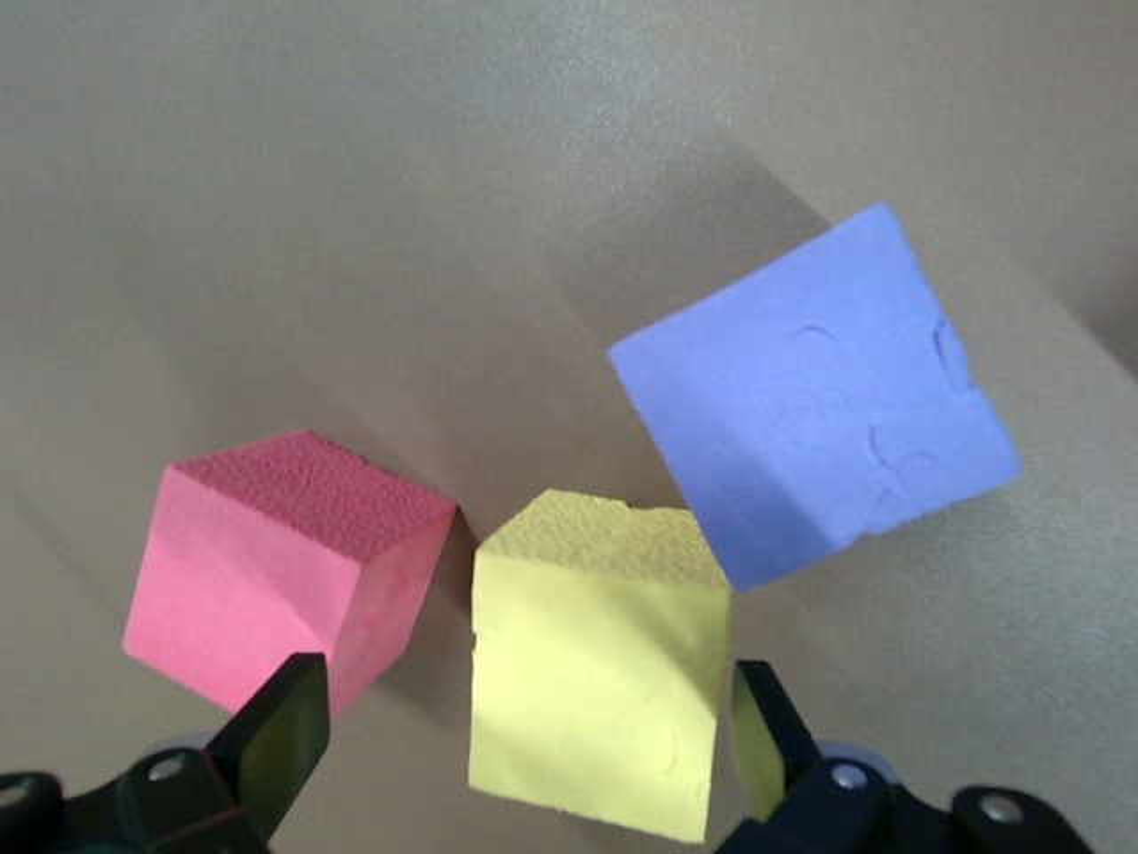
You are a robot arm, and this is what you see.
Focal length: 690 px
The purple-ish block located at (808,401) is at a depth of 5.4 in.
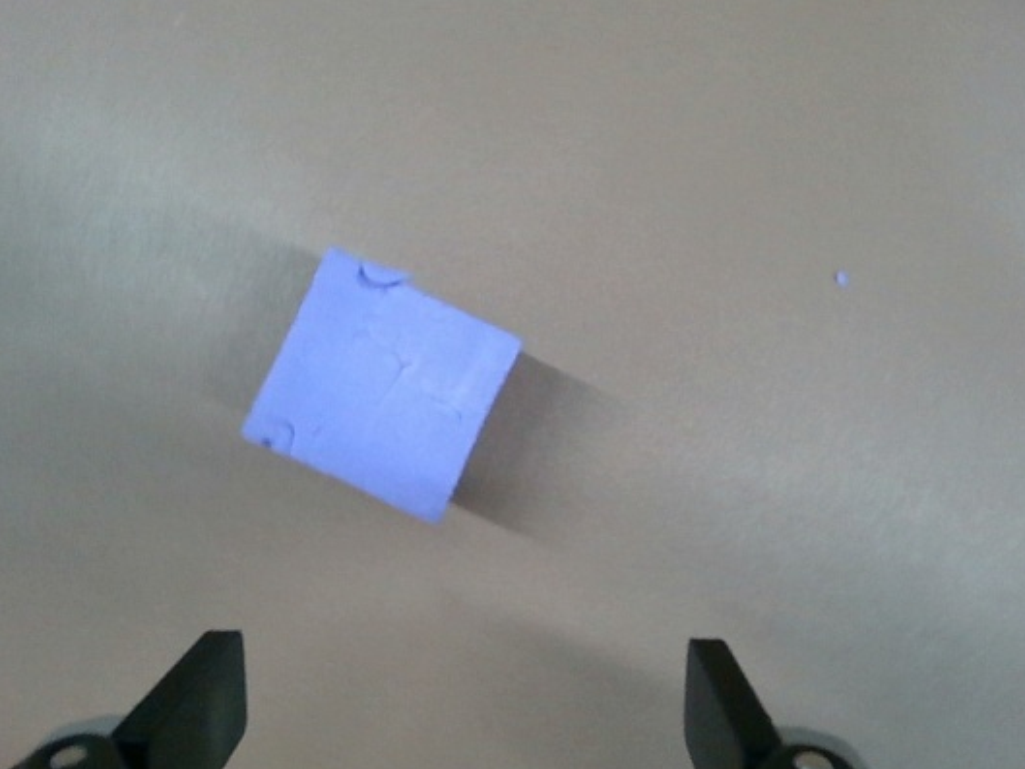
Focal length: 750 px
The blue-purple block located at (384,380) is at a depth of 8.3 in.
